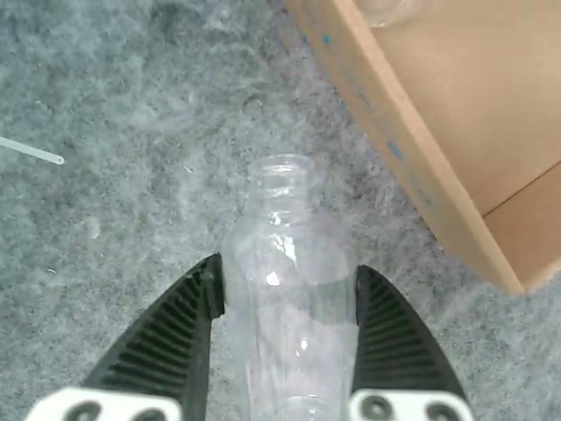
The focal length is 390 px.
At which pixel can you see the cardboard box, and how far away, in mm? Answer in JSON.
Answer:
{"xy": [421, 132], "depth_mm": 118}

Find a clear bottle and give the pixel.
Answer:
[285,254]

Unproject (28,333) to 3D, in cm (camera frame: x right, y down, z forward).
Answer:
(-11.8, 5.6, 17.9)

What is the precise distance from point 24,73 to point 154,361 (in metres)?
0.13

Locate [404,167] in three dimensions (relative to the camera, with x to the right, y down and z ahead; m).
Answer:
(0.044, -0.017, 0.152)

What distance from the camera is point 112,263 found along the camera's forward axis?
0.17 metres

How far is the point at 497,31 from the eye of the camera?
0.17 m

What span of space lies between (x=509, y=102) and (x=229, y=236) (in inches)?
5.42

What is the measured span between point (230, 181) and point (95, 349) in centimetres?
10.0

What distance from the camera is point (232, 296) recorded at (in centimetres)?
14.0

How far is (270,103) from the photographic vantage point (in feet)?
0.55

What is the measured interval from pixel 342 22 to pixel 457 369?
0.596 ft

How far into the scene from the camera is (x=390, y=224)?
18.6 centimetres

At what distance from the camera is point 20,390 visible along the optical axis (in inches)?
7.28

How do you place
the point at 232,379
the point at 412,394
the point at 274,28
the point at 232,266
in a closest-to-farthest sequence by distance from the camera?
the point at 412,394, the point at 232,266, the point at 274,28, the point at 232,379

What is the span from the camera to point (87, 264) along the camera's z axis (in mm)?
174

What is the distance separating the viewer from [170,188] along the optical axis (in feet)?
0.56

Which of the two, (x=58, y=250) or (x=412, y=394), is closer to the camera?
(x=412, y=394)

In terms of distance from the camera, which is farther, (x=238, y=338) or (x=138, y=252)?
(x=138, y=252)
